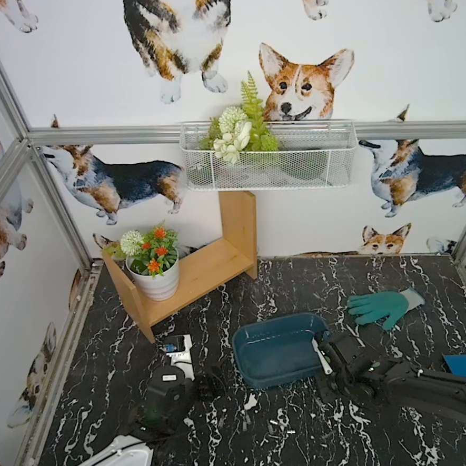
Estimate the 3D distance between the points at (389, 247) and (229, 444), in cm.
78.9
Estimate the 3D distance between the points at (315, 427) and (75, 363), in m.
0.624
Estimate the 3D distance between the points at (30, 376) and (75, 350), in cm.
11.8
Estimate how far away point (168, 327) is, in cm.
108.2
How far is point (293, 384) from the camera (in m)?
0.968
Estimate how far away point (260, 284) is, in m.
1.181
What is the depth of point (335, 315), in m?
1.106
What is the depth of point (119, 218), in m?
1.156
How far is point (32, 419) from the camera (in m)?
0.968
